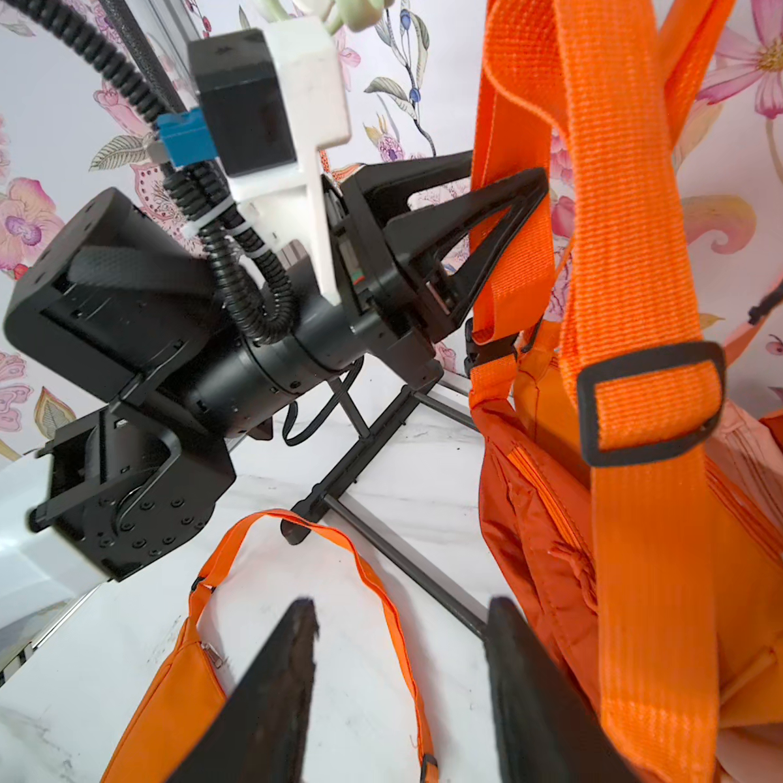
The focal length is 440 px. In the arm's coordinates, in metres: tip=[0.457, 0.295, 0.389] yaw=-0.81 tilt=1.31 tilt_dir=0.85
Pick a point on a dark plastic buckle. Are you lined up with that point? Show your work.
Dark plastic buckle: at (684, 354)
Where the gripper would land if lowered straight down: below the image
Gap right in the image ≈ 0.081 m
Gap up in the image ≈ 0.056 m
Image right, in the arm's axes = (cos(yaw), sin(yaw)) = (cos(-0.81), sin(-0.81)) = (0.689, -0.724)
Image up, in the arm's axes = (-sin(yaw), cos(yaw)) = (0.724, 0.689)
Move = gap right × image right + gap up × image up = 0.081 × (0.689, -0.724) + 0.056 × (0.724, 0.689) = (0.096, -0.020) m
Goal = tip + move = (0.457, 0.295) + (0.096, -0.020) = (0.553, 0.275) m
Distance to move = √(0.096² + (-0.020)²) = 0.098 m
Lined up (within 0.02 m)? 0.098 ≥ 0.02, so no
